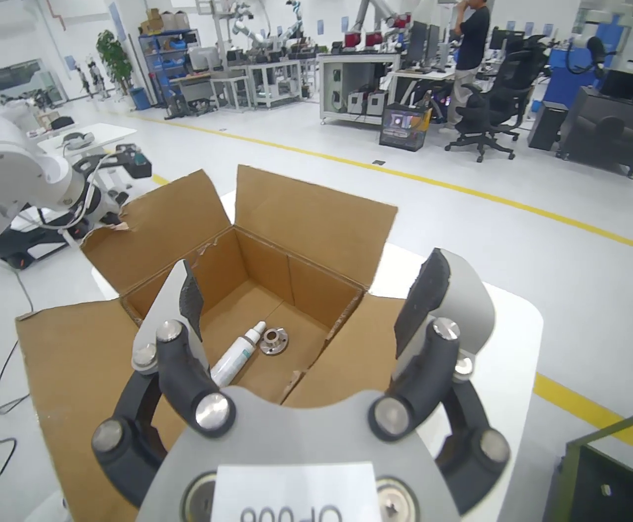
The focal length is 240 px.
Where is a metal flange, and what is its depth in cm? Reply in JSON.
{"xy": [273, 340], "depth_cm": 43.3}
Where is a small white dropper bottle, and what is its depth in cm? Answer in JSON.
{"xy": [233, 356], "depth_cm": 40.4}
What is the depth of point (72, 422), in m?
0.186
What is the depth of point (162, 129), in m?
4.101
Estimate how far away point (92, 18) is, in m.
4.259
